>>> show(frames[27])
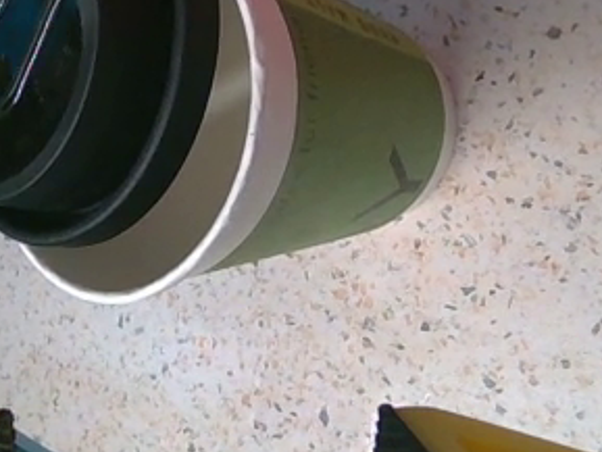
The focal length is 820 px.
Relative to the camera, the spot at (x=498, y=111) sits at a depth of 23.6 centimetres.
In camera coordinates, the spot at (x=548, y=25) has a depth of 22.7 centimetres.
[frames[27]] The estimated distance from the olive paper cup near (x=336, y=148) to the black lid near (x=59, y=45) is 6.7 centimetres.
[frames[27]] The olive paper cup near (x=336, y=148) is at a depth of 18.6 centimetres.
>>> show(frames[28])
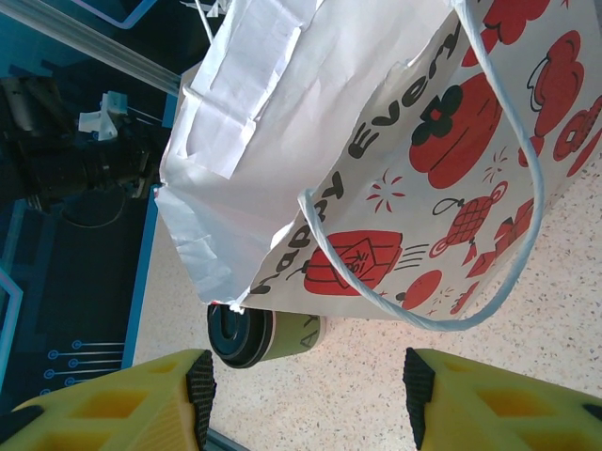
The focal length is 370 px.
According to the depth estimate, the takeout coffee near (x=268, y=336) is 35.6 centimetres from the camera.
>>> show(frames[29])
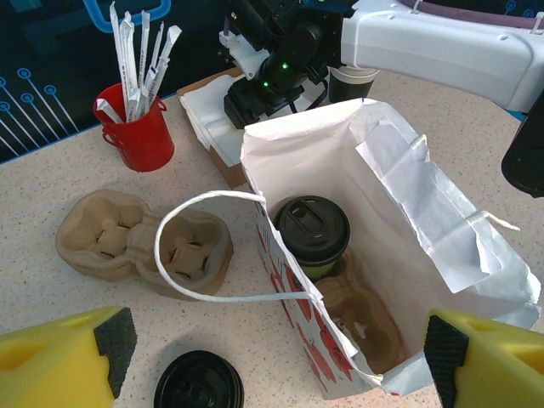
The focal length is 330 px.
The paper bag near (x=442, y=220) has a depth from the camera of 25.0 centimetres.
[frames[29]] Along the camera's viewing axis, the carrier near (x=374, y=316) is 40.4 centimetres out.
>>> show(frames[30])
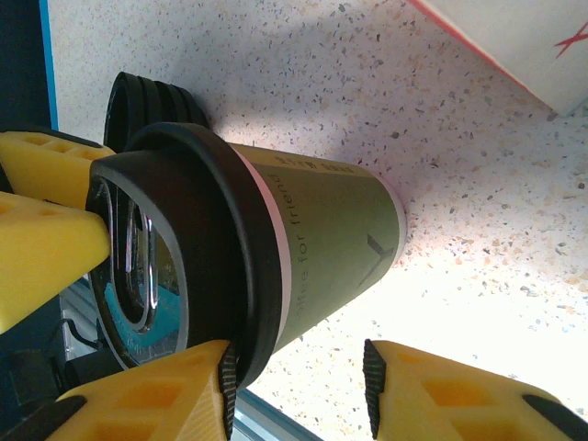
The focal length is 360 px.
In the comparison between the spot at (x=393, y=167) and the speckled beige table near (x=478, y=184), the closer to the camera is the speckled beige table near (x=478, y=184).
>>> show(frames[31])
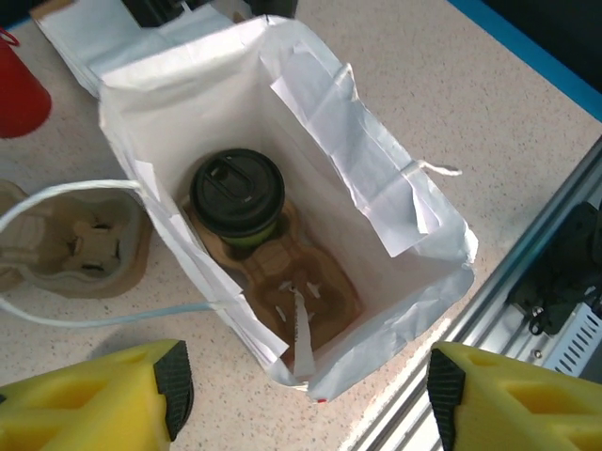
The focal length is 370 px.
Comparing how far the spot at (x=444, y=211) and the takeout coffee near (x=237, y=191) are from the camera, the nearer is the spot at (x=444, y=211).
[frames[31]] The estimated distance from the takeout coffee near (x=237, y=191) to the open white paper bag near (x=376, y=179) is 14.8 centimetres.
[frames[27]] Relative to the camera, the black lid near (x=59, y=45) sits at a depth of 15.1 centimetres.
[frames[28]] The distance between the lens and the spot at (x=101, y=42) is 80.0 centimetres.
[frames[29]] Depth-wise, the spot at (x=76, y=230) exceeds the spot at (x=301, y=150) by 9.3 centimetres.
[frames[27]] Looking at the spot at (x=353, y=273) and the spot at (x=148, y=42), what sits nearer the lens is the spot at (x=148, y=42).
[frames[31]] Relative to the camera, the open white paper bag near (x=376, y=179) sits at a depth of 23.0 centimetres.
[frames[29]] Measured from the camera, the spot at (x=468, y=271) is 23.4 centimetres away.
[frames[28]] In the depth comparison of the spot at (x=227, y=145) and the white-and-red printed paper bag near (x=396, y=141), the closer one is the white-and-red printed paper bag near (x=396, y=141).
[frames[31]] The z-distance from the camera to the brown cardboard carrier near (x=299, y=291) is 42.5 centimetres.
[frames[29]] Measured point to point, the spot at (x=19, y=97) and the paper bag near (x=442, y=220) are 64.2 centimetres apart.
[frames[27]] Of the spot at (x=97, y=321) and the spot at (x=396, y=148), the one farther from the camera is the spot at (x=97, y=321).
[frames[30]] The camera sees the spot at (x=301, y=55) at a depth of 20.7 centimetres.
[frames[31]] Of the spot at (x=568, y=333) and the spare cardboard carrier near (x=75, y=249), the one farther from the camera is the spot at (x=568, y=333).
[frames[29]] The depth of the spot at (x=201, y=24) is 62.2 centimetres.
